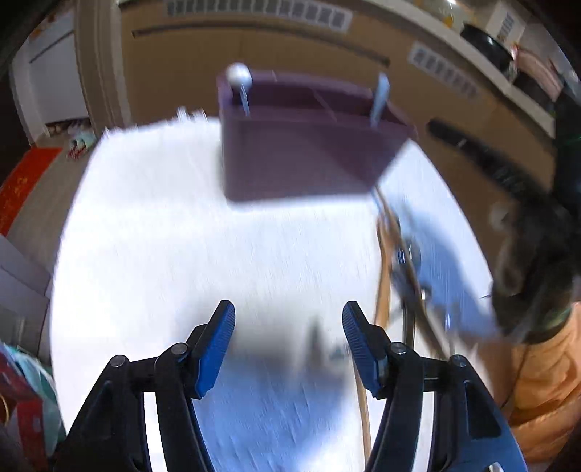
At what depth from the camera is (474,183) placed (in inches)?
22.89

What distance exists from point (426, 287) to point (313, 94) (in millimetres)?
239

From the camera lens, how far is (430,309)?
0.683 ft

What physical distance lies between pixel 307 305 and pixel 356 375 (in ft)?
0.25

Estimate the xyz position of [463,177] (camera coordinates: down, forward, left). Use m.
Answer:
(-0.267, 0.630, -0.665)

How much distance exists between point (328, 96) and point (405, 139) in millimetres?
92

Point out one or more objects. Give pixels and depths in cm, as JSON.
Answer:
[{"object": "white-clothed tabletop", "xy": [163, 235], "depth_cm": 18.3}, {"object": "purple divided plastic holder", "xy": [305, 145], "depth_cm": 16.4}]

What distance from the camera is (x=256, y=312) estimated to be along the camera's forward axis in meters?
0.17

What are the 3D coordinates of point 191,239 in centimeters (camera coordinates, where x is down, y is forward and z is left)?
(-0.7, 18.8, 8.7)

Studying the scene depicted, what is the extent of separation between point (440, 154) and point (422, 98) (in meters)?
0.25

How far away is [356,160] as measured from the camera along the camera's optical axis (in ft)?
0.64

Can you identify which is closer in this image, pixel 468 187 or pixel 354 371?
pixel 354 371

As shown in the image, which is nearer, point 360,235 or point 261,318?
point 261,318

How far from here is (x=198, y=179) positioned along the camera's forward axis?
0.22 m

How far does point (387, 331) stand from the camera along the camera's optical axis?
18.7 centimetres

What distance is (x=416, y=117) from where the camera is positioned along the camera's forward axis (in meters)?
0.58

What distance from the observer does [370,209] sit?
0.832ft

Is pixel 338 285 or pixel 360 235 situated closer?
pixel 338 285
